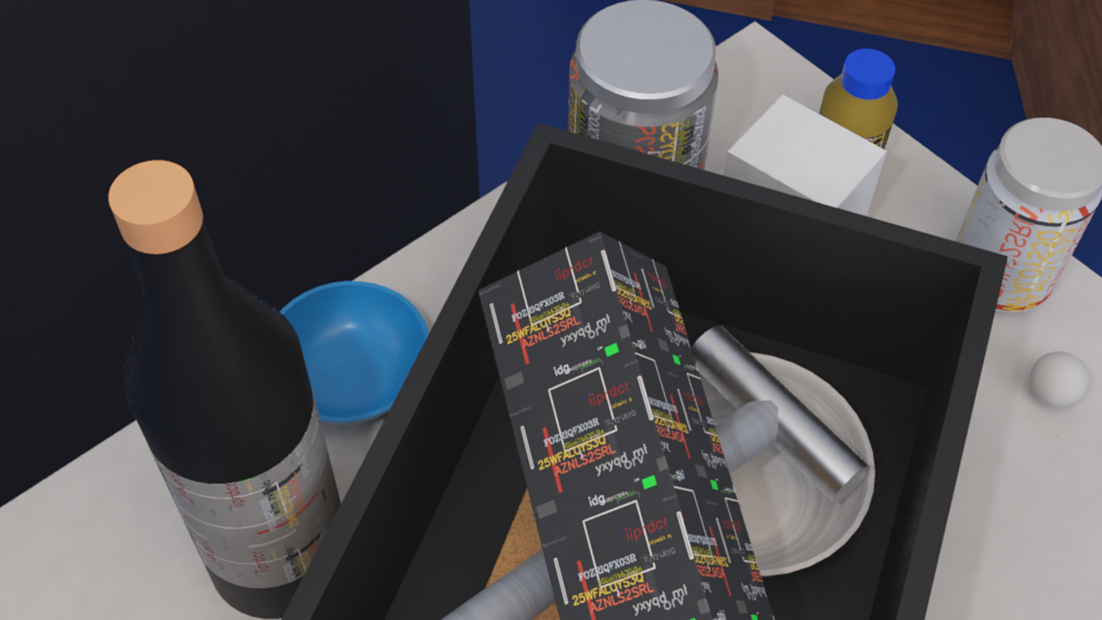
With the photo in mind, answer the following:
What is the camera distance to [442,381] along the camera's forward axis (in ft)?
2.24

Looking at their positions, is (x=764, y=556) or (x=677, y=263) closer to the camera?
(x=764, y=556)

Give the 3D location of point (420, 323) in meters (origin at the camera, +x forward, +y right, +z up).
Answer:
(0.790, -0.075, -0.008)

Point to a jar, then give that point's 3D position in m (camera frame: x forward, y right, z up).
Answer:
[1035, 206], at (0.752, 0.266, 0.057)

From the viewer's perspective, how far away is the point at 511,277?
631 millimetres

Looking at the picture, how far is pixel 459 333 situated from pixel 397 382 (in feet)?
0.39

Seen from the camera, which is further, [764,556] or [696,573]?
[764,556]

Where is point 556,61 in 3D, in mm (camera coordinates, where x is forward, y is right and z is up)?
(1928, 8, 350)

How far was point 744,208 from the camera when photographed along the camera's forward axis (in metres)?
0.73

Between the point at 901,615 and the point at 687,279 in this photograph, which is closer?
the point at 901,615

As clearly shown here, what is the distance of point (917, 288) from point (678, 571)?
0.837 ft

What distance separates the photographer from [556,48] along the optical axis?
1.94 m

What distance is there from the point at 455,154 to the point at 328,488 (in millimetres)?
853

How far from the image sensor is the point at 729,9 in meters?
1.98

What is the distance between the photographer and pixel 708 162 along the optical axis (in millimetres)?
901

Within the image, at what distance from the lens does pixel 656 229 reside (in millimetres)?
775

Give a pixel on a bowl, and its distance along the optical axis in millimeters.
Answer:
(355,347), 810 millimeters

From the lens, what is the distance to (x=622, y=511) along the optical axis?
22.76 inches

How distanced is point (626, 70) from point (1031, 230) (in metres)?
0.24
